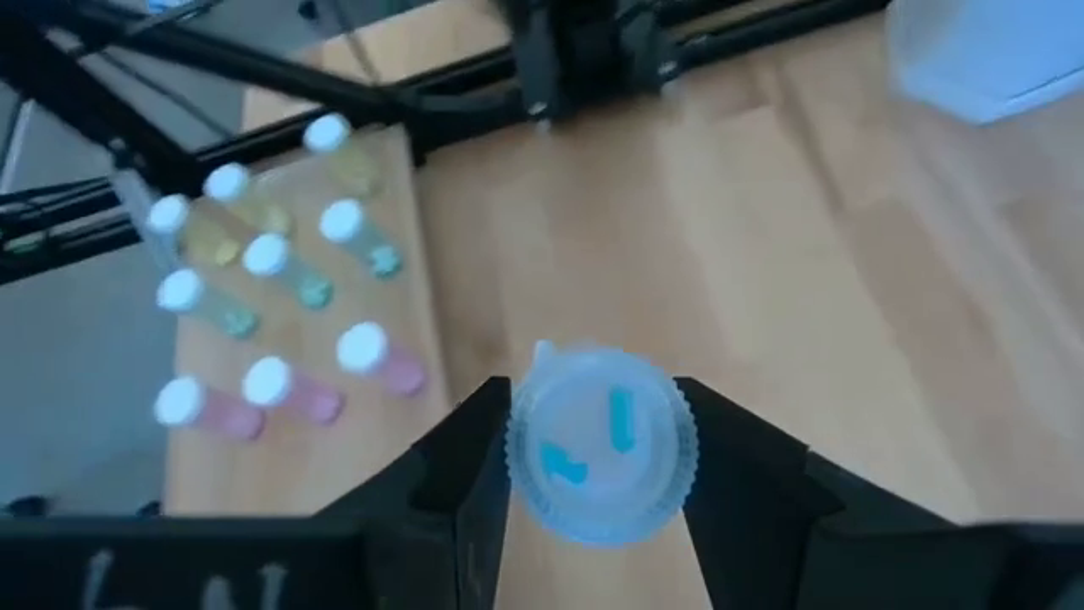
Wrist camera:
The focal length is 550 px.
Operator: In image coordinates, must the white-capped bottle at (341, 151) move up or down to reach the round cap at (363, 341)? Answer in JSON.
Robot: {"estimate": "down"}
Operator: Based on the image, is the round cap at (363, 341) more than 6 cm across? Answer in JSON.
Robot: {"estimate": false}
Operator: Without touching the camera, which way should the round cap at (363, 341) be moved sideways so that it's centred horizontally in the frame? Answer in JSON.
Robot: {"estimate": "right"}
